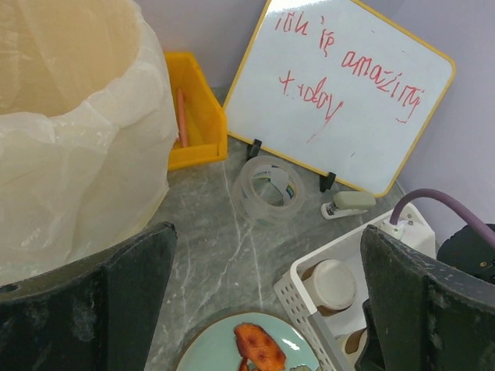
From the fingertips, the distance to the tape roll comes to 41.2 centimeters.
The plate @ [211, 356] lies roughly 31.9 centimeters from the fingertips.
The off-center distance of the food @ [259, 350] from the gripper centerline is 1.9 centimeters left.
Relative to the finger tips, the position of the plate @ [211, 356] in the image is lower.
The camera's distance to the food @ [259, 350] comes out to 40.8 centimeters.
